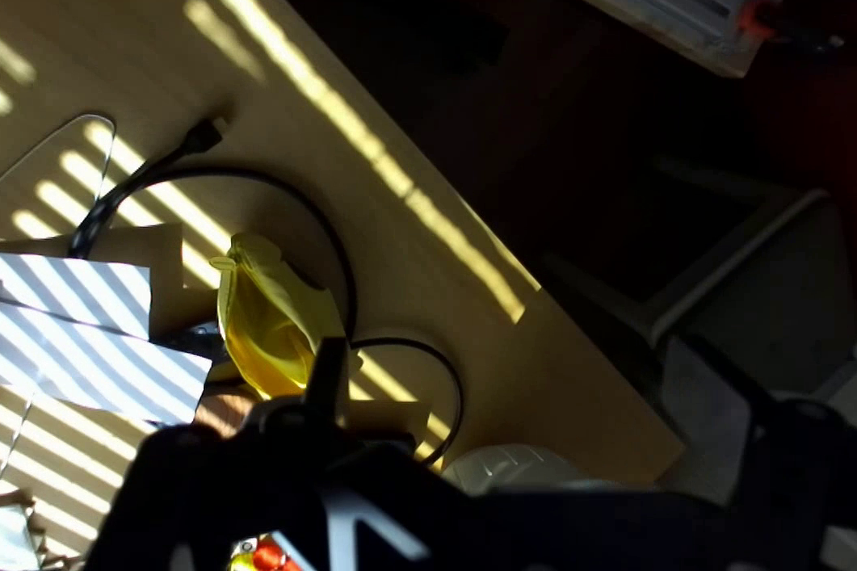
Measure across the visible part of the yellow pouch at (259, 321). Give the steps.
True span ≈ 8.7 cm
Opposite edges: (230, 356), (298, 277)
Span in the image = √((298 − 230)² + (356 − 277)²) = 104 px
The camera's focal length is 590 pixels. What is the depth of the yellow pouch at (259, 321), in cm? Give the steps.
Depth = focal length × true span / span in the image = 590 × 8.7 / 104 = 49.4 cm
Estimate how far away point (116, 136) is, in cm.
46.8
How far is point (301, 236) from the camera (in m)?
0.534
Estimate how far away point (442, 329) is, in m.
0.607
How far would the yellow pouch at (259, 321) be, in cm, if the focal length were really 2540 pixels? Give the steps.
Depth = focal length × true span / span in the image = 2540 × 8.7 / 104 = 212.5 cm
